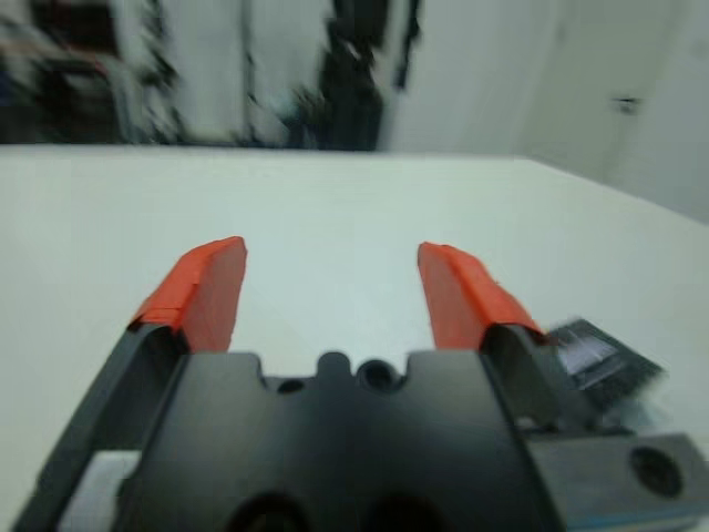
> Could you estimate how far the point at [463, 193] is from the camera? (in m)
Maybe 0.548 m.
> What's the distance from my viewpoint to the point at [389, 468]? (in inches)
About 1.7 in from the camera.
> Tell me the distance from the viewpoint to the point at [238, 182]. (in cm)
It's 47.6 cm away.
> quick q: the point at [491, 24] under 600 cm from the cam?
yep
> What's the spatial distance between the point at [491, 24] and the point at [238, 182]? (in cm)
Best guess: 281.0 cm.
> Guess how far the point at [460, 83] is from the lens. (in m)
It's roughly 2.520 m from the lens.
